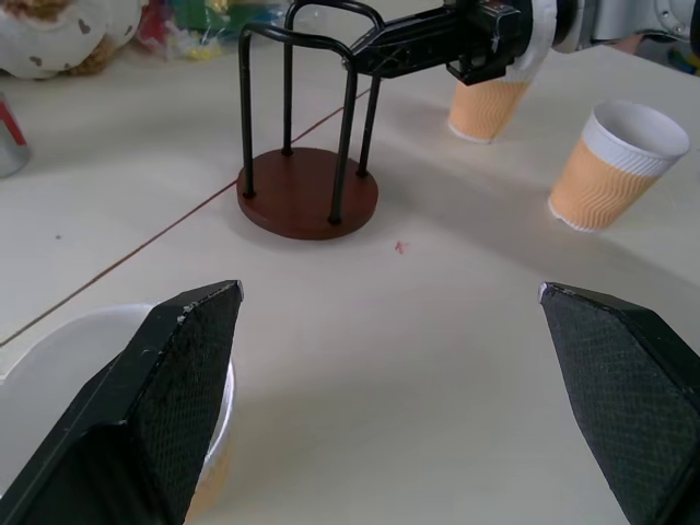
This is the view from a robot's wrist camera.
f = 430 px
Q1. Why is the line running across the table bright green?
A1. The line on the table isn't green; it is reddish-brown.

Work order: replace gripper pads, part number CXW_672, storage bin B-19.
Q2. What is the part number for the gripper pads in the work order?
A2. CXW_672

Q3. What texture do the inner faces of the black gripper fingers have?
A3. They have a fine grid-like, mesh texture.

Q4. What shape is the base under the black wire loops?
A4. Round, like a flat disc

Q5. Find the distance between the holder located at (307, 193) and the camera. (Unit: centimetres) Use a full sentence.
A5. The estimated depth of the holder located at (307, 193) from the camera is 30.9cm.

